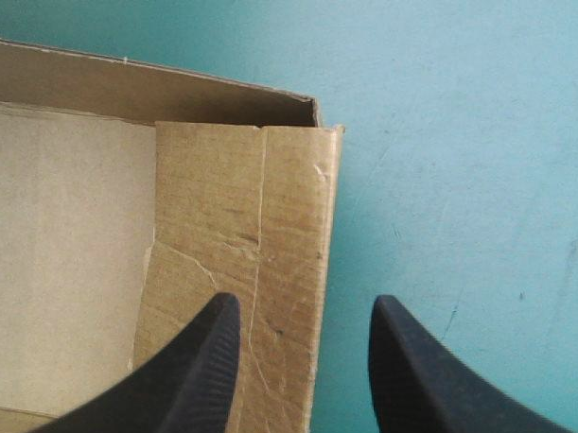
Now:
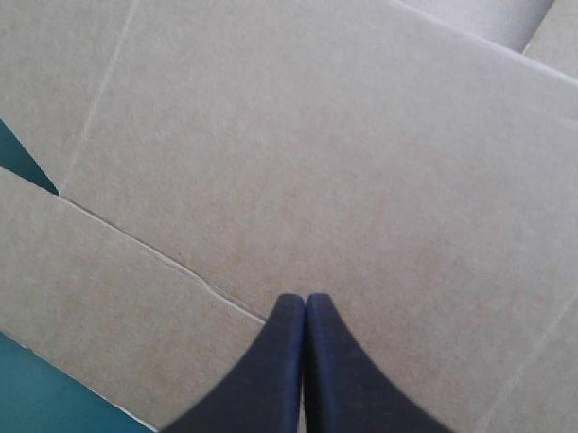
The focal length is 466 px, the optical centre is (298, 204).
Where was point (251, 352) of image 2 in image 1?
on the gripper
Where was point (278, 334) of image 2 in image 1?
on the gripper
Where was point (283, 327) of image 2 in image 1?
on the gripper
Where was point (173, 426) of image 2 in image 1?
on the gripper
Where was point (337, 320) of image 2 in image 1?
on the gripper
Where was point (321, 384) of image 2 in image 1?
on the gripper
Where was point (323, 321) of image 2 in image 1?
on the gripper
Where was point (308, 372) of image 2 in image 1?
on the gripper
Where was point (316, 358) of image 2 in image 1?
on the gripper
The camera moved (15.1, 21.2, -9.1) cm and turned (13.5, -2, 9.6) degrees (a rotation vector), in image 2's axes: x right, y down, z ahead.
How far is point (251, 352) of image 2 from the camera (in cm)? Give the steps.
Match in image 1: it moves with the camera, so can't triangulate
Estimated depth ≈ 8.9 cm
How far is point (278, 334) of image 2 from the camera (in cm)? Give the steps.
Match in image 1: it moves with the camera, so can't triangulate
Estimated depth ≈ 9.5 cm
